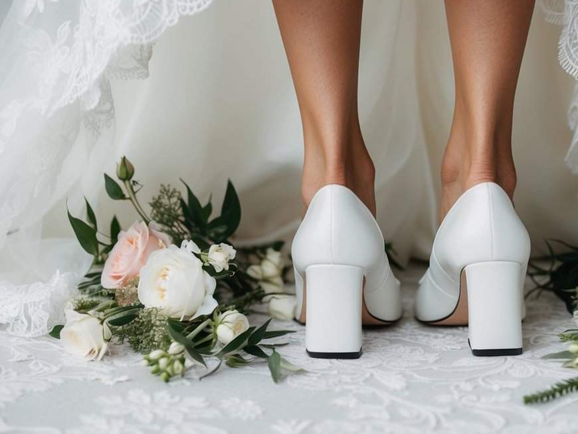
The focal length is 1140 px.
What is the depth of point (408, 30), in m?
1.32
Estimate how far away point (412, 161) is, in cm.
135.1
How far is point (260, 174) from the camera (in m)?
1.31
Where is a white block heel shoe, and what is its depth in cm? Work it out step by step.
Position in the image: (479, 271)
Endpoints: (476, 354), (481, 183)
Size in pixels = √((481 - 476)² + (354 - 183)²) = 171 px
Physical size ≈ 14.6 cm
Depth = focal length · physical size / size in pixels = 1140 · 14.6 / 171 = 97.3 cm
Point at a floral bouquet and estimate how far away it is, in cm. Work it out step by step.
Position in the image: (175, 284)
Endpoints: (81, 246), (284, 318)
Size in pixels = √((284 - 81)² + (318 - 246)²) = 215 px
Physical size ≈ 19.1 cm
Depth = focal length · physical size / size in pixels = 1140 · 19.1 / 215 = 101.3 cm
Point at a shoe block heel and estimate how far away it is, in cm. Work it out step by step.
Position in the image: (494, 307)
Endpoints: (493, 262), (495, 355)
Size in pixels = √((495 - 493)² + (355 - 262)²) = 93 px
Physical size ≈ 8.0 cm
Depth = focal length · physical size / size in pixels = 1140 · 8.0 / 93 = 98.1 cm
